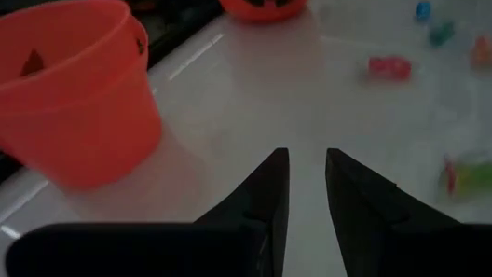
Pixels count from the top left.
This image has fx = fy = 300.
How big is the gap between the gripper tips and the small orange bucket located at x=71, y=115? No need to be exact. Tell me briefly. Estimated at 178 millimetres.
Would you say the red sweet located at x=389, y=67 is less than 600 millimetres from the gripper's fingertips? yes
